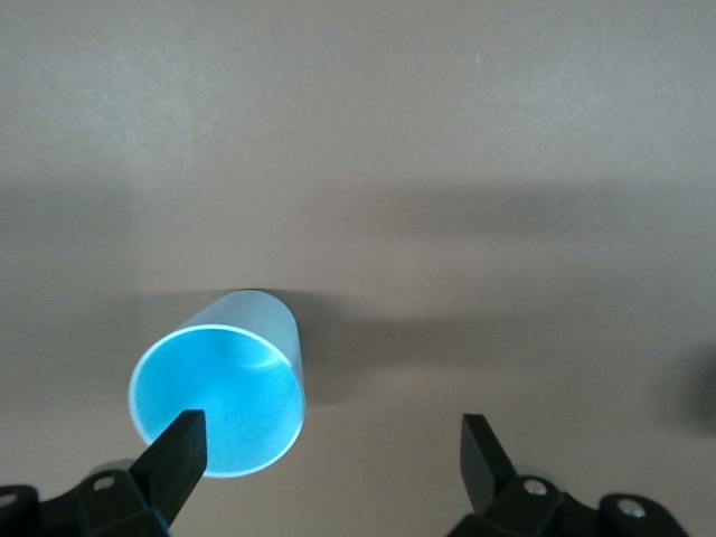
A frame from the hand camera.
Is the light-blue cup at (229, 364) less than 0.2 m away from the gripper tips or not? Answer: Yes
